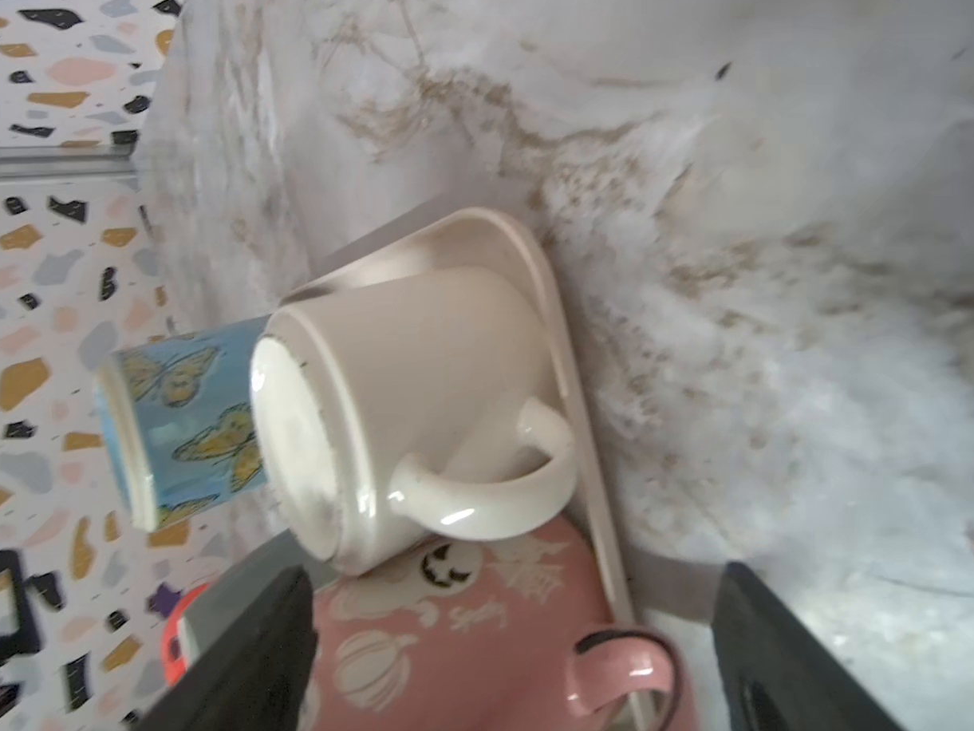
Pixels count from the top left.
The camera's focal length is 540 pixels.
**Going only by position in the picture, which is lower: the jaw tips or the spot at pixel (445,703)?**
The spot at pixel (445,703) is lower in the picture.

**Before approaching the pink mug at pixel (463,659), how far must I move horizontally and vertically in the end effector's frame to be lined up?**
Move 15 millimeters left and 70 millimeters down.

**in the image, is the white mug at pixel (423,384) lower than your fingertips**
No.

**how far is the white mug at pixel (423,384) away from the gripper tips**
76 millimeters in a straight line.

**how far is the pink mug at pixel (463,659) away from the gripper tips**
78 millimeters in a straight line.

